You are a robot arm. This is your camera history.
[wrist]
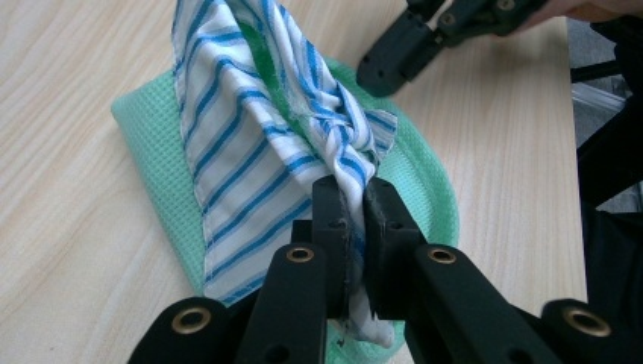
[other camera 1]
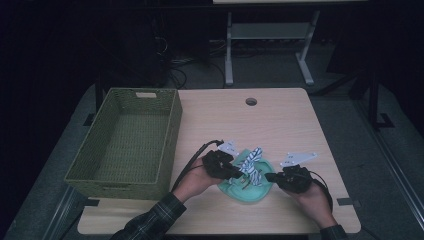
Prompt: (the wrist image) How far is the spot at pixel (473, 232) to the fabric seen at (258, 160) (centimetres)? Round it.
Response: around 13 centimetres

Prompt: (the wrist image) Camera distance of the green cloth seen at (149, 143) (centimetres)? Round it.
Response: around 16 centimetres

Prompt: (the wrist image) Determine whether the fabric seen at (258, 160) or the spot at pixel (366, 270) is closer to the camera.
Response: the spot at pixel (366, 270)

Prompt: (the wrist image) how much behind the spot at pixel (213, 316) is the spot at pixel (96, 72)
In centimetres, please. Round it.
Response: around 13 centimetres

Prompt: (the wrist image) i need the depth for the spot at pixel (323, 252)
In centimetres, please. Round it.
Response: around 7 centimetres

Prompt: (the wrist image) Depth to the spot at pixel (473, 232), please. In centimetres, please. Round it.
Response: around 19 centimetres

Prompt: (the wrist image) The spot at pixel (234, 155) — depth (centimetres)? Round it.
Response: around 13 centimetres

